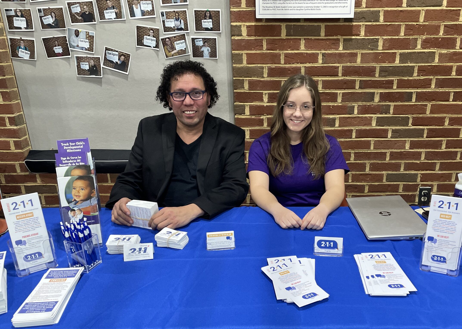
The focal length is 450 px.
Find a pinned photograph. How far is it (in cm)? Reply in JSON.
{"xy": [19, 19], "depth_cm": 233.8}
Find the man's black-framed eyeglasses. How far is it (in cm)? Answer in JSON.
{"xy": [191, 94], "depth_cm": 186.8}
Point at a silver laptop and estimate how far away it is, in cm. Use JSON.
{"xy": [387, 217], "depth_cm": 155.4}
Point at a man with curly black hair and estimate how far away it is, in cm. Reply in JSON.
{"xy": [183, 154], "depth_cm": 193.9}
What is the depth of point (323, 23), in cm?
220.3
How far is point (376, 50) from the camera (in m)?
2.242
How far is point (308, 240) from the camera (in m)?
1.477
